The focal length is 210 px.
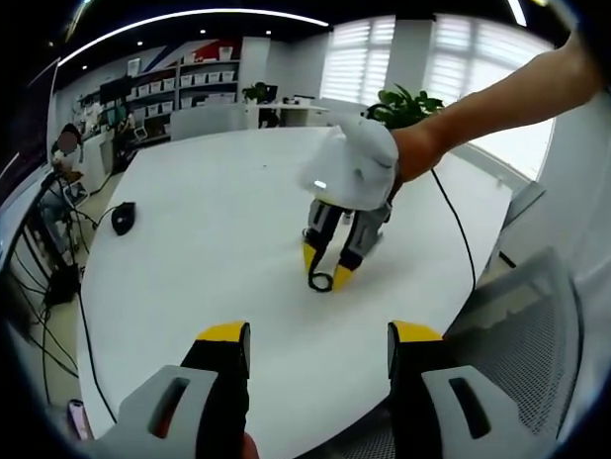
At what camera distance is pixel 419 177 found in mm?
709

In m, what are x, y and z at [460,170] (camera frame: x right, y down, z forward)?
(0.984, -0.385, 1.034)

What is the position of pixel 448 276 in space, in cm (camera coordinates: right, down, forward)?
(25.4, 8.3, 30.4)

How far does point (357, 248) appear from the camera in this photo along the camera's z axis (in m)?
0.23

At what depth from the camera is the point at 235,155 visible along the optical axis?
67.1 centimetres

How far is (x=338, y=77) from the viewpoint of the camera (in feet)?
10.56

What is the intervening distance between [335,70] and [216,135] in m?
3.62

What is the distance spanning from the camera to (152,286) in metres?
0.23

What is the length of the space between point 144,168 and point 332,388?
32.39 inches

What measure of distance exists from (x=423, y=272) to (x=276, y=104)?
3203 millimetres

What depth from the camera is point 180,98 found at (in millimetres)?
3034

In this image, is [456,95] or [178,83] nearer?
[456,95]

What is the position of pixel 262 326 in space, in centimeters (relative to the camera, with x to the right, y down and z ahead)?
(-5.0, 11.1, 21.8)

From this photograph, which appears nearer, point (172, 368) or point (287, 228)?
point (172, 368)

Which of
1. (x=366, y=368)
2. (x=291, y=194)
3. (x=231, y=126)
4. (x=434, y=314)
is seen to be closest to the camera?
(x=366, y=368)

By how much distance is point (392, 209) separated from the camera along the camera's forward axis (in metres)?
0.47

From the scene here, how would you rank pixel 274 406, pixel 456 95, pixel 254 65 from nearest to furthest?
pixel 274 406 → pixel 456 95 → pixel 254 65

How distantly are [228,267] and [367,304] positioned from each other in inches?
7.83

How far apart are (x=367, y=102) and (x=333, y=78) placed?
105.0 centimetres

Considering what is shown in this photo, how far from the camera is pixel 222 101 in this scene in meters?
3.51

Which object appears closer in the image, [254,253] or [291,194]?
[254,253]

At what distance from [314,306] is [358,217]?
0.398 ft

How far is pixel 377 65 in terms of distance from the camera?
2475 millimetres
